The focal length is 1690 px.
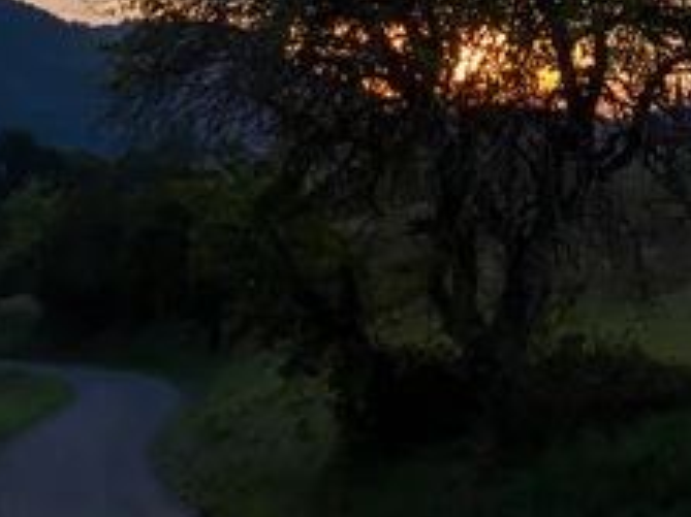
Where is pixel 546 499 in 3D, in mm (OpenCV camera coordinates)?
(2431, 2903, 20773)

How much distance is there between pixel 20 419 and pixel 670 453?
4114 cm

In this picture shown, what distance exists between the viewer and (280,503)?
26.5 m

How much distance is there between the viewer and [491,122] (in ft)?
74.0

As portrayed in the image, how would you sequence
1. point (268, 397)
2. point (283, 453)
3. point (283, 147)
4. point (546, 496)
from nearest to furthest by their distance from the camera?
point (546, 496) < point (283, 147) < point (283, 453) < point (268, 397)

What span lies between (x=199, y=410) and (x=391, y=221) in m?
25.9

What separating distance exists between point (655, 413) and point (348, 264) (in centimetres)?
539

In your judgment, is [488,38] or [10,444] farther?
[10,444]

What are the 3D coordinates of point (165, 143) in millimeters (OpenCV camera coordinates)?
(-2598, -1657, 24342)

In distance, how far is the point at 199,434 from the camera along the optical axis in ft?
139

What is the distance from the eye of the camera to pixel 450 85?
22.5 meters

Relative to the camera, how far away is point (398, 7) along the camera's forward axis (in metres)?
22.8

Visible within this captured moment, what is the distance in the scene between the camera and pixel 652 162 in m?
23.9

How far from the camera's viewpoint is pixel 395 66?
906 inches

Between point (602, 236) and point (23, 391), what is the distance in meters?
52.4

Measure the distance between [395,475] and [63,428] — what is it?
1184 inches

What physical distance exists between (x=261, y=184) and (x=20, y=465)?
61.5ft

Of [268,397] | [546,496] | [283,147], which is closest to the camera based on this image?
[546,496]

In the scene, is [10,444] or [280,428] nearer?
[280,428]

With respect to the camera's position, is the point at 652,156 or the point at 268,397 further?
the point at 268,397

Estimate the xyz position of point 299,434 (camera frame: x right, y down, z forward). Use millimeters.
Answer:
(-802, 3021, 29413)

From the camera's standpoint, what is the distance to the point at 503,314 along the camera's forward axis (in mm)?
24108

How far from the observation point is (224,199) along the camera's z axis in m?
25.1
